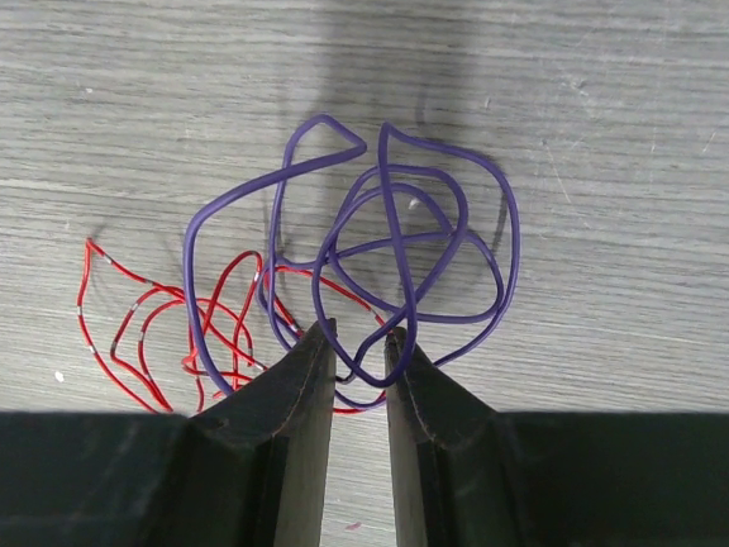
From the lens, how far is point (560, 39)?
0.353 feet

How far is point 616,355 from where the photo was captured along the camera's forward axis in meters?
0.154

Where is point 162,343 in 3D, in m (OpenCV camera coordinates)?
(-0.076, 0.027, 0.187)

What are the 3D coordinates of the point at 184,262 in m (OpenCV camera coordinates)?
(-0.057, -0.003, 0.156)

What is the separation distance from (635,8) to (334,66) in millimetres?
66

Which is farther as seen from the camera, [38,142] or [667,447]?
[38,142]

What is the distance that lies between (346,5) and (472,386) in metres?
0.125

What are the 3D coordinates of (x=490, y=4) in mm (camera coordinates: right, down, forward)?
(27, -58, 106)

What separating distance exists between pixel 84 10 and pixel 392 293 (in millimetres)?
111

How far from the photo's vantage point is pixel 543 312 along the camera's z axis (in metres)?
0.150

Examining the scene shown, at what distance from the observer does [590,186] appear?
0.412 feet

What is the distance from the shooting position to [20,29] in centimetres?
12.7

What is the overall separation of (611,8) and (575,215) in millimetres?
49

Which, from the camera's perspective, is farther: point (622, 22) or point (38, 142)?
point (38, 142)

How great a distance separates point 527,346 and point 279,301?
0.082 m

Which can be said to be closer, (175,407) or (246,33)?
(246,33)

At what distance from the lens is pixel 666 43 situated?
10.5 centimetres

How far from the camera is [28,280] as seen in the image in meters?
0.179

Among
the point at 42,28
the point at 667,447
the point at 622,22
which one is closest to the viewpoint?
the point at 667,447

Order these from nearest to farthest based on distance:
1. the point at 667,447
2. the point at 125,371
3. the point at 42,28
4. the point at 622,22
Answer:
the point at 667,447
the point at 622,22
the point at 42,28
the point at 125,371

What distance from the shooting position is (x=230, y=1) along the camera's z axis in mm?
115

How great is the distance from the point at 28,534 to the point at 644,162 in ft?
0.438

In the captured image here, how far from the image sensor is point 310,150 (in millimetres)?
132
